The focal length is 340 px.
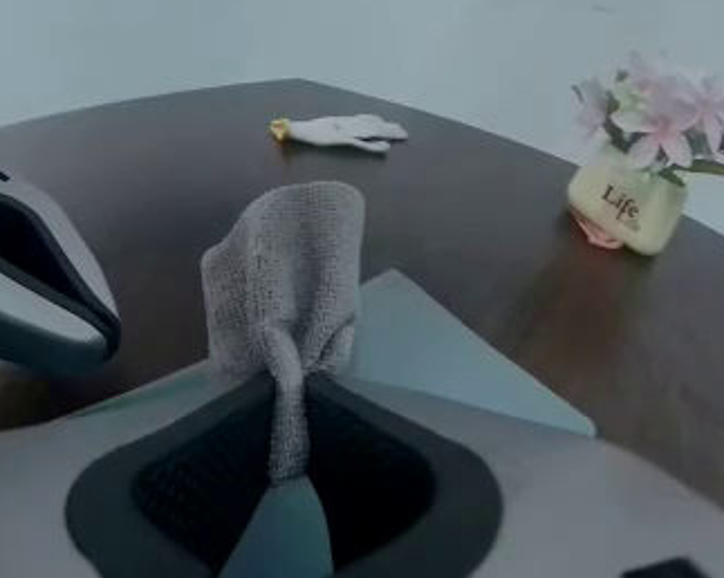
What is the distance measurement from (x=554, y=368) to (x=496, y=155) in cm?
39.9

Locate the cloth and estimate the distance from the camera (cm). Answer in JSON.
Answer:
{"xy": [288, 278], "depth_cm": 12.4}

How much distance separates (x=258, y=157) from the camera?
398mm

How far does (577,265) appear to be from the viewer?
1.006ft

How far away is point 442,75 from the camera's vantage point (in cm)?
61.4

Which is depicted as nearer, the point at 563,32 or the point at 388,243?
the point at 388,243

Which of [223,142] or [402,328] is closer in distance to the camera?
[402,328]

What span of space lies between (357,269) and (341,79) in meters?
0.84

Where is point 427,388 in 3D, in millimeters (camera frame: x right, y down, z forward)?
(33, 51, 180)

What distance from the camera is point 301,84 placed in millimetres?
803

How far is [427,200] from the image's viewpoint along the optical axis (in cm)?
36.3

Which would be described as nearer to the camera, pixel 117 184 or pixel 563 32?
pixel 117 184

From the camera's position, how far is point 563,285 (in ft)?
0.92

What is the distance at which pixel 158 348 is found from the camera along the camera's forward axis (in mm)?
178

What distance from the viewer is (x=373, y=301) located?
220 mm

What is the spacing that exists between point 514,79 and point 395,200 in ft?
1.35

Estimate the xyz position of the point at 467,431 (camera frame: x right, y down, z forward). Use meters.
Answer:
(0.024, 0.032, 0.078)

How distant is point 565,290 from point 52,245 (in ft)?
1.15
